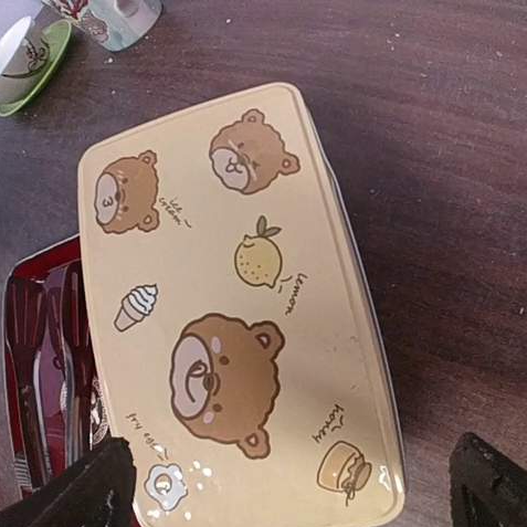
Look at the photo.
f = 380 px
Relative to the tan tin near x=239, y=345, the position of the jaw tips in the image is lower.
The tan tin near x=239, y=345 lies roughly 5.4 centimetres from the fingertips.
